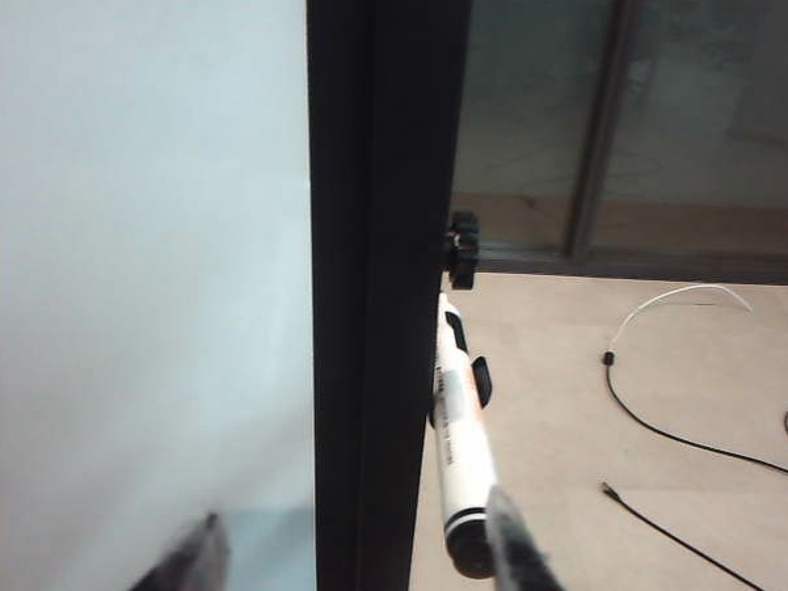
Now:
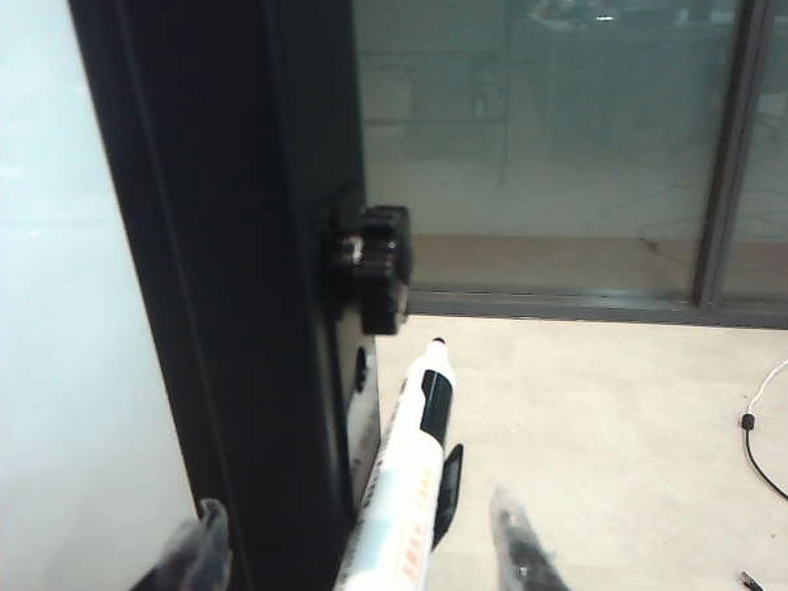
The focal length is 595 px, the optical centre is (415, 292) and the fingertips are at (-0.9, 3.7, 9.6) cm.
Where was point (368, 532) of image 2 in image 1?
[453, 402]
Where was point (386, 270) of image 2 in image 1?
[473, 255]
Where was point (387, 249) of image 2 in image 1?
[472, 241]
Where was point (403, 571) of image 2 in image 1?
[477, 420]
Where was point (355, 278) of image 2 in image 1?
[458, 259]
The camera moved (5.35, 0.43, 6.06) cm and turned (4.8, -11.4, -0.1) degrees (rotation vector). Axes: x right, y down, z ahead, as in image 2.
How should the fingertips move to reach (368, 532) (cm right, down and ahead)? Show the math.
Match in image 1: (453, 402)
Lens distortion: small
Corrected for the turn = (453, 402) rotated by (-4.8, 11.4, 0.1) degrees = (577, 459)
Parallax in x = 577 − 368 = 209 px
Pixels from centre = 577 − 415 = 162 px
Depth = (focal length × move right − pixels from centre × move ahead) / parallax = (595 × 5.35 − 162 × 6.06) / 209 = (3183.25 − 981.72) / 209 = 2201.53 / 209 = 10.5 cm
Right of the camera = (x − centre x) × depth / focal length = (368 − 415) × 10.5 / 595 = -0.8 cm
Down from the camera = (y − centre y) × depth / focal length = (532 − 292) × 10.5 / 595 = 4.2 cm
From the fingertips = (right, down, depth) − fingertips = (-0.8, 4.2, 10.5) − (-0.9, 3.7, 9.6) = (0.1, 0.5, 0.9) cm
Would closing now pinch that exact spot? maybe
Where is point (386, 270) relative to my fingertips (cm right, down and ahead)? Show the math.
Match in image 1: (473, 255)
Lens distortion: small
Corrected for the turn = (473, 255) rotated by (-4.8, 11.4, 0.1) degrees = (596, 305)
Parallax in x = 596 − 386 = 210 px
Pixels from centre = 596 − 415 = 181 px
Depth = (focal length × move right − pixels from centre × move ahead) / parallax = (595 × 5.35 − 181 × 6.06) / 210 = (3183.25 − 1096.86) / 210 = 2086.39 / 210 = 9.9 cm
Right of the camera = (x − centre x) × depth / focal length = (386 − 415) × 9.9 / 595 = -0.5 cm
Down from the camera = (y − centre y) × depth / focal length = (270 − 292) × 9.9 / 595 = -0.4 cm
From the fingertips = (right, down, depth) − fingertips = (-0.5, -0.4, 9.9) − (-0.9, 3.7, 9.6) = (0.4, -4.1, 0.3) cm
Would closing now pinch that exact spot? no
